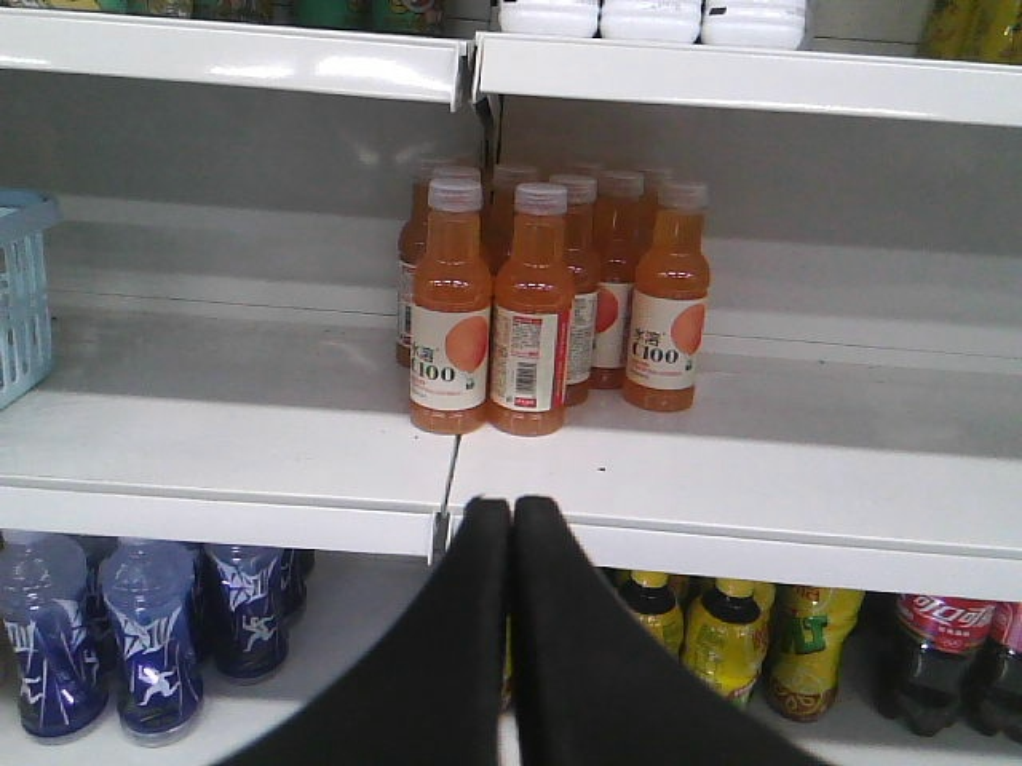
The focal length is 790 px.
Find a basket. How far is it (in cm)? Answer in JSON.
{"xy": [26, 211], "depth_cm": 60.0}
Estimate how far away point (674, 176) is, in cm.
72.8
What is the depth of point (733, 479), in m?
0.59
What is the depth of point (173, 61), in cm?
42.4
